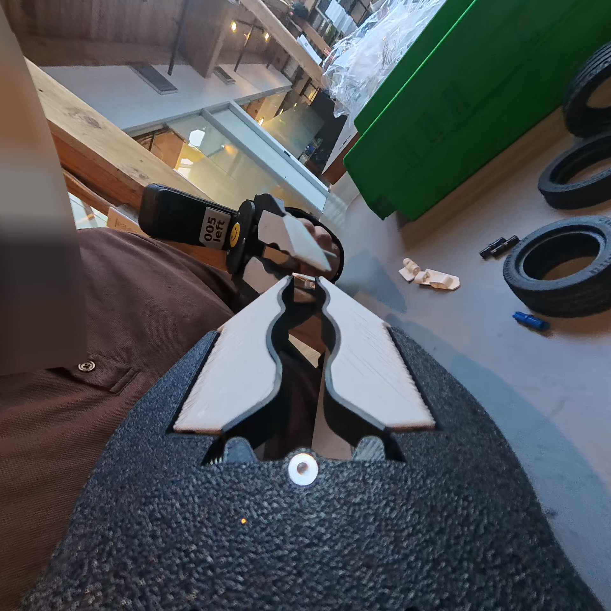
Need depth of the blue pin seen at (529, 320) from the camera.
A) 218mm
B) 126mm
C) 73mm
B
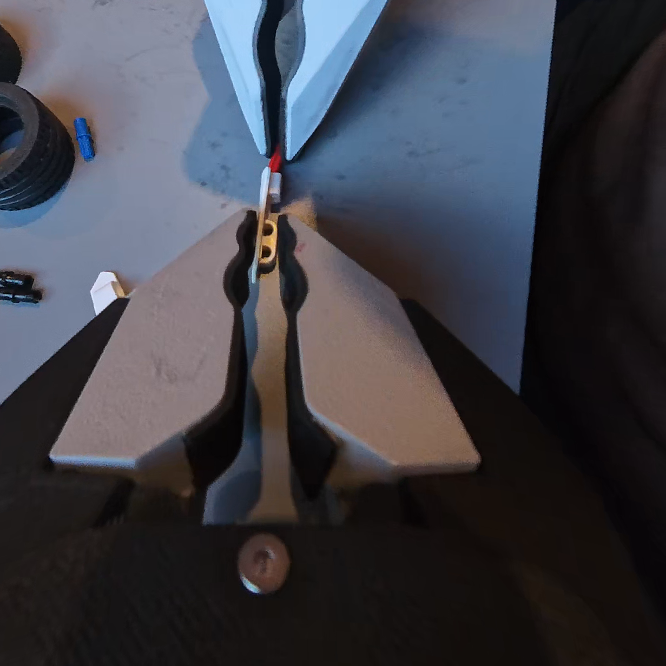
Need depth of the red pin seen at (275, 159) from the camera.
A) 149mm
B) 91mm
A
